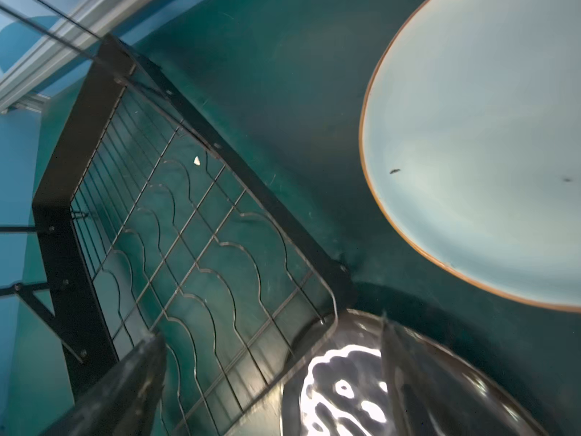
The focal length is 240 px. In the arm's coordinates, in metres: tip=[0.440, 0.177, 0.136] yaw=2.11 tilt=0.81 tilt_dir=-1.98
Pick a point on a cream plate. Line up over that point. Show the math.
Cream plate: at (486, 135)
Spot straight below the gripper: (341, 289)
Error right in the picture ≈ 0.097 m
Error up in the picture ≈ 0.097 m
Picture right, in the arm's axes = (cos(yaw), sin(yaw)) = (cos(2.11), sin(2.11)) = (-0.513, 0.858)
Picture up, in the arm's axes = (-sin(yaw), cos(yaw)) = (-0.858, -0.513)
Move = error right × picture right + error up × picture up = 0.097 × (-0.513, 0.858) + 0.097 × (-0.858, -0.513) = (-0.133, 0.033) m
Target = tip + move = (0.440, 0.177) + (-0.133, 0.033) = (0.307, 0.210) m
Length of the move = √((-0.133)² + 0.033²) = 0.137 m
Lined up already (within 0.02 m)? 0.137 ≥ 0.02, so no
